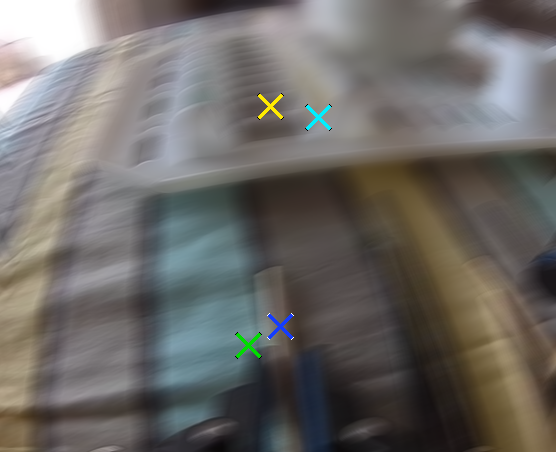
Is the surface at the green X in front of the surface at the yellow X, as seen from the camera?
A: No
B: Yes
B

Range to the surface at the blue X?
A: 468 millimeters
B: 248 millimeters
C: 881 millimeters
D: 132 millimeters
D

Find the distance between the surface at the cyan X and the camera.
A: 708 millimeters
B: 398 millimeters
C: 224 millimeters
C

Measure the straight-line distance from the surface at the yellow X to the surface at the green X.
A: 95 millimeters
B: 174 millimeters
B

